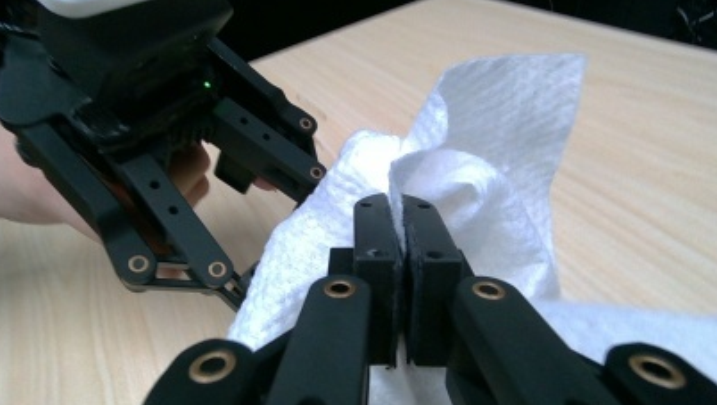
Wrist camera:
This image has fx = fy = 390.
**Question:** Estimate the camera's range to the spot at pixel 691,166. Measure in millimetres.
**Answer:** 251 mm

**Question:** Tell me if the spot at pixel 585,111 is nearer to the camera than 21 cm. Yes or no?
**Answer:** no

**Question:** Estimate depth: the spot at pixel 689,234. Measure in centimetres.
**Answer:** 21.4 cm

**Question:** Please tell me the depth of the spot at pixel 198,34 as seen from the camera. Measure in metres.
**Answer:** 0.110 m

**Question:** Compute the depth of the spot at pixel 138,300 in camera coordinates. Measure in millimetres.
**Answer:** 224 mm

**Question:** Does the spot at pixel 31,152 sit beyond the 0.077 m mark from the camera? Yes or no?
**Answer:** yes

